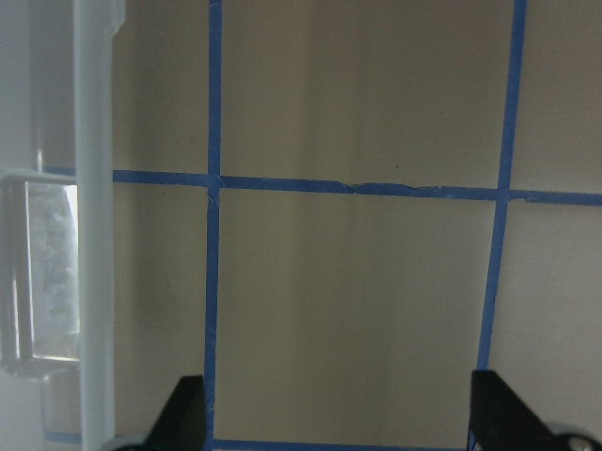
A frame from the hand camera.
Pixel (x=122, y=126) lies at roughly 351mm from the camera.
The distance from the camera to pixel (x=228, y=226) is 364mm.
The depth of pixel (x=181, y=127) is 351mm.
Pixel (x=577, y=431) sits 397mm from the camera.
The distance from the camera to pixel (x=287, y=88) is 346mm.
